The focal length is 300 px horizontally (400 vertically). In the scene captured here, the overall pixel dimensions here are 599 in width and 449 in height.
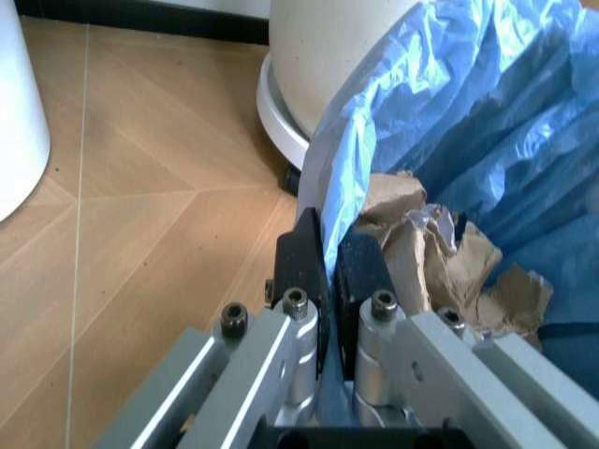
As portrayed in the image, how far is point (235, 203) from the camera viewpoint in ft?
2.00

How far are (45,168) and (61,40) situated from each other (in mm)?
305

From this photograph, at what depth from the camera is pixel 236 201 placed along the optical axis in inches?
24.08

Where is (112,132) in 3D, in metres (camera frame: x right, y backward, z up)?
(-0.371, -0.601, 0.141)

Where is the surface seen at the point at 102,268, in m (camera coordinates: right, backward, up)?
(-0.305, -0.468, -0.050)

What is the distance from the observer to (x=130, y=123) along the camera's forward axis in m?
0.63

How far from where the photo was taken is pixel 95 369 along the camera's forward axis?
0.41 meters

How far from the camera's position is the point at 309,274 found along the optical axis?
0.10m

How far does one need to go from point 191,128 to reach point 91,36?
314 millimetres

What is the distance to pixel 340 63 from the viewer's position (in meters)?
0.48

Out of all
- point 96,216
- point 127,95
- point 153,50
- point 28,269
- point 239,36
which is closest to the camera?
point 28,269

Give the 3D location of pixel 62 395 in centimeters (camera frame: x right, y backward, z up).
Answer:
(-30.0, -38.1, -16.2)

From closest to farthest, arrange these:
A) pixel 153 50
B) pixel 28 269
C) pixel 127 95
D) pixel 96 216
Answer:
pixel 28 269
pixel 96 216
pixel 127 95
pixel 153 50

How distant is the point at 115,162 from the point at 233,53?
43.5 centimetres

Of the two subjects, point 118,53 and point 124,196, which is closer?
point 124,196

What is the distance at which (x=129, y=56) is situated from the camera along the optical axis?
0.72m

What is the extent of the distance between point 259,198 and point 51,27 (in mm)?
576

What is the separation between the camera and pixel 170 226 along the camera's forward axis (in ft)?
1.77

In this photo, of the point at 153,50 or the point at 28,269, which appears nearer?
the point at 28,269

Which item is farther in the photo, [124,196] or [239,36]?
[239,36]

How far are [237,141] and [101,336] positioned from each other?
0.40 m

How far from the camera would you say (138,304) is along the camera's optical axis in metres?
0.46

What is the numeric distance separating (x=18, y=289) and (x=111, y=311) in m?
0.12
